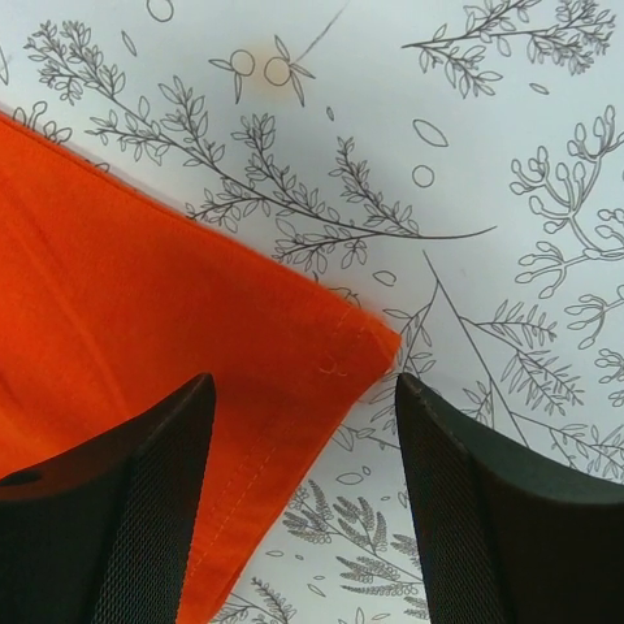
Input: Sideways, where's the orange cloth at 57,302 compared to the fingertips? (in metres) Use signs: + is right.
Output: -0.070
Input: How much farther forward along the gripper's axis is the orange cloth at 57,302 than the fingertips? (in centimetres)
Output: 1.5
